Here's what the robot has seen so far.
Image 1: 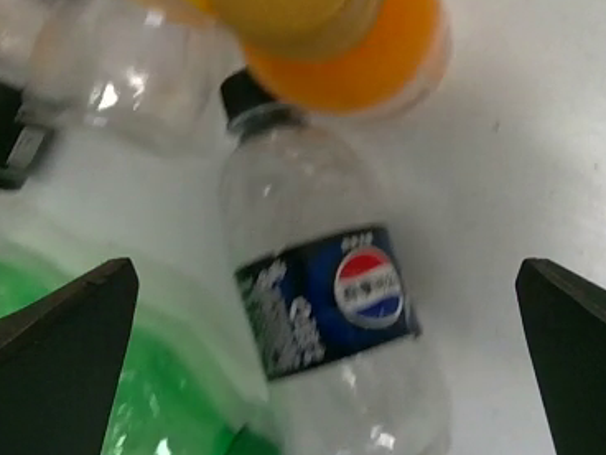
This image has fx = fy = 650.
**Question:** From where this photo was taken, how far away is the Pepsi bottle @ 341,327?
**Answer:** 21.0 centimetres.

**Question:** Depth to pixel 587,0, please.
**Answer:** 22.5 centimetres.

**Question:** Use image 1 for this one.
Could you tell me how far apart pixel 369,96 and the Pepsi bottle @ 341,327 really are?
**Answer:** 7.4 centimetres.

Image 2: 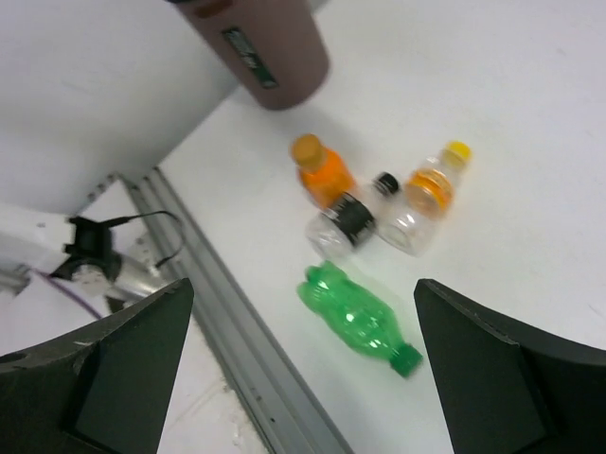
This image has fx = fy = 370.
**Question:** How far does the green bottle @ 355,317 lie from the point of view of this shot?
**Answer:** 39.4 centimetres.

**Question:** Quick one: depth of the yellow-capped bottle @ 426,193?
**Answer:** 42.1 centimetres.

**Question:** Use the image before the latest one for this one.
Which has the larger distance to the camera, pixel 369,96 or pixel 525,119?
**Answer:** Pixel 525,119.

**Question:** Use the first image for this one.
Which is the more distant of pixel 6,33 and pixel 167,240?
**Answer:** Pixel 167,240.

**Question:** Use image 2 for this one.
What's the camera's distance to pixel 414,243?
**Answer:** 44.1 centimetres.

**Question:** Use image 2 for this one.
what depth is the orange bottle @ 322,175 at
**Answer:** 45.8 centimetres.

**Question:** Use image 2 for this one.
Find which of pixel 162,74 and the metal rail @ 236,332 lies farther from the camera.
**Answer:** Pixel 162,74.

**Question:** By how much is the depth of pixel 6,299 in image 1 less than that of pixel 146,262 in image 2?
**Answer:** 36.2 centimetres.

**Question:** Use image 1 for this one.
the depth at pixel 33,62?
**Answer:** 24.7 centimetres.

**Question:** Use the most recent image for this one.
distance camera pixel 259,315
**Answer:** 50.6 centimetres.

